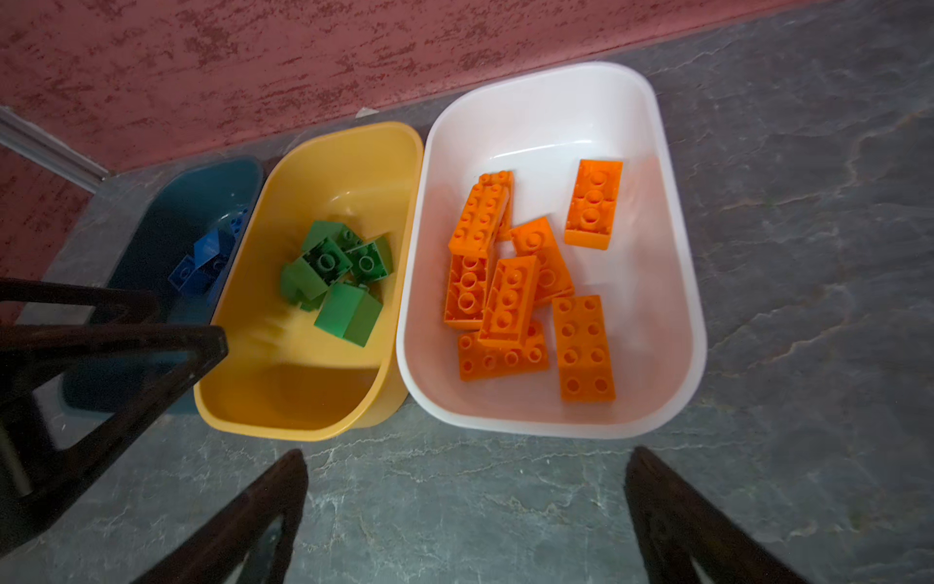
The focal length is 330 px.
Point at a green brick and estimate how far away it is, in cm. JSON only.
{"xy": [348, 315], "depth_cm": 26.0}
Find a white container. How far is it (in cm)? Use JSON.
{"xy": [527, 124], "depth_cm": 28.7}
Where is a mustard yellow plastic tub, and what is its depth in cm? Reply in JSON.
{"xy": [296, 384], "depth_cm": 28.7}
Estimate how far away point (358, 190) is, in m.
0.353
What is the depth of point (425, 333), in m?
0.225
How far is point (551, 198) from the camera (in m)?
0.281
